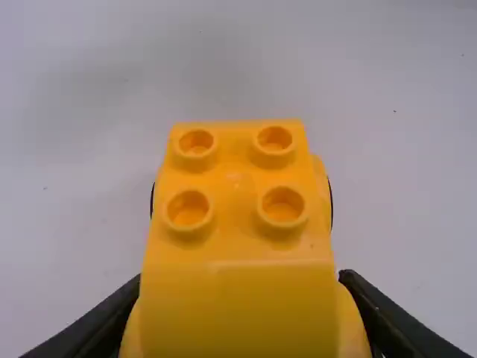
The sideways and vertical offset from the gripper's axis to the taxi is 0.2 centimetres left and 4.0 centimetres up.
